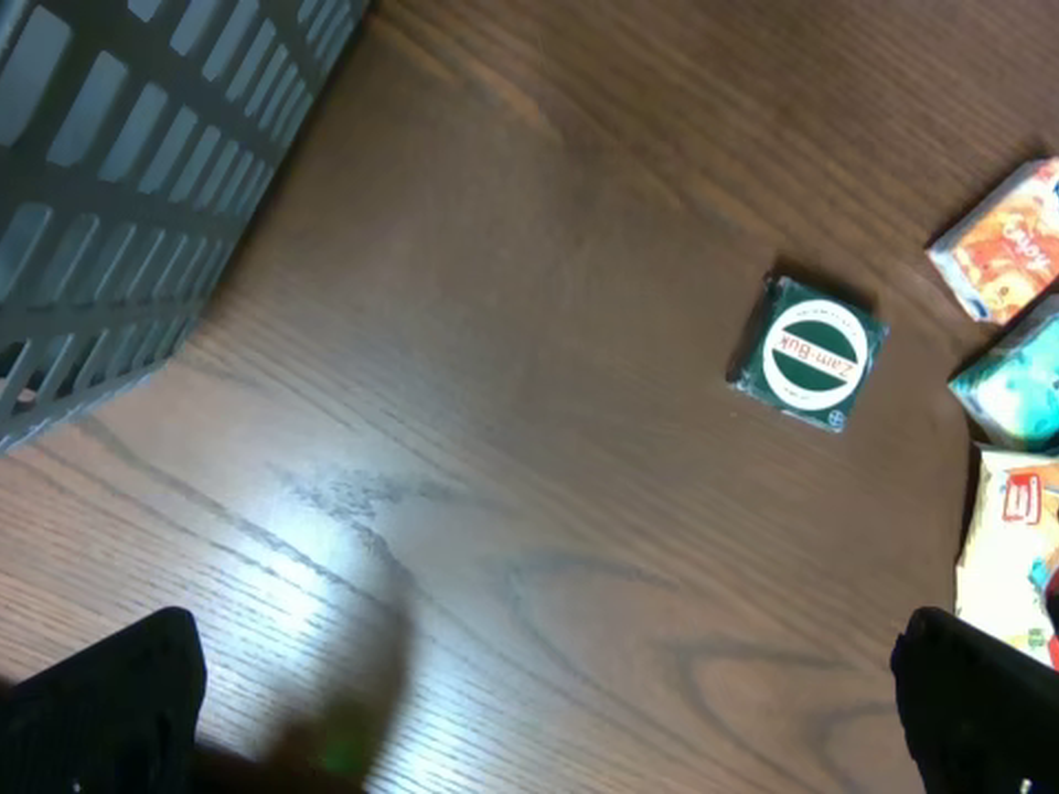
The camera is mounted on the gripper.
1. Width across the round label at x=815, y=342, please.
about 53 millimetres
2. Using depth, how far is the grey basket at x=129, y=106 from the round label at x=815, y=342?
about 307 millimetres
